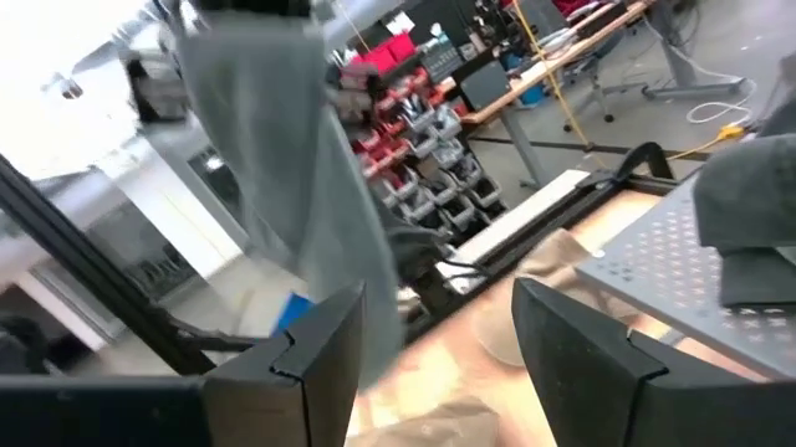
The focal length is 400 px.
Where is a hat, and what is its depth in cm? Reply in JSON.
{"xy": [744, 186], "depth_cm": 22.5}
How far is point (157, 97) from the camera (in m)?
0.288
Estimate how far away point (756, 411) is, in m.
0.041
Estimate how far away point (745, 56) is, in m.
2.687
